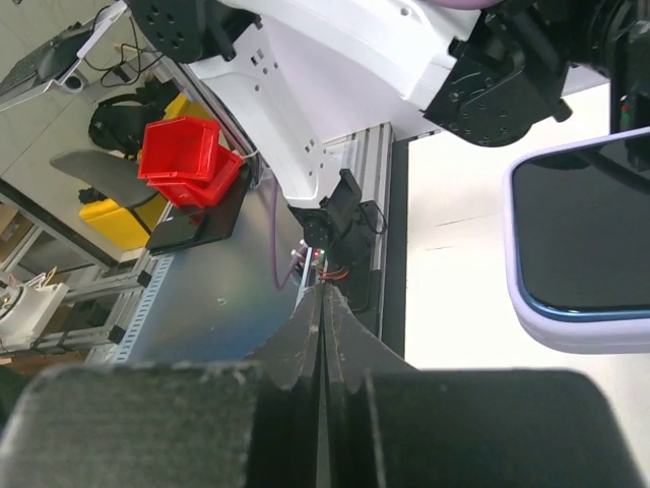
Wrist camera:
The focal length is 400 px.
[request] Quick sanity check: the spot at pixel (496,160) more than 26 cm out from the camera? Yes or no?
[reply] yes
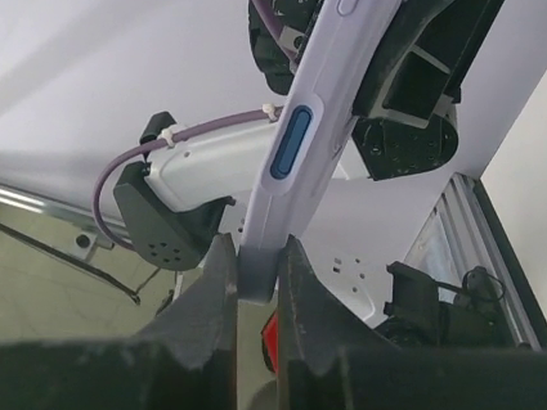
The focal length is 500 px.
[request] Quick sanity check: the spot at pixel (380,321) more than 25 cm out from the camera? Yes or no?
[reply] yes
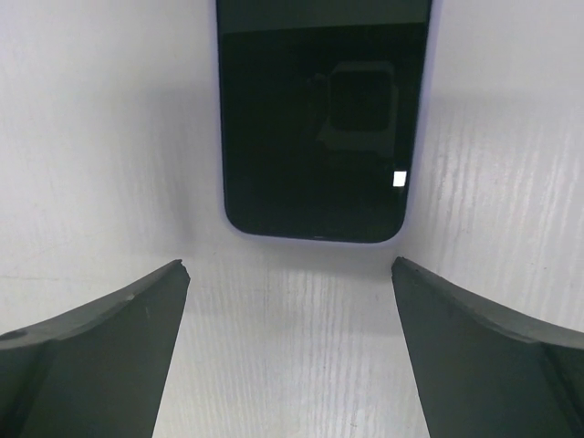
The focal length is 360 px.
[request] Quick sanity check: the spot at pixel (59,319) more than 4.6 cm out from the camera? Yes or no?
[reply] yes
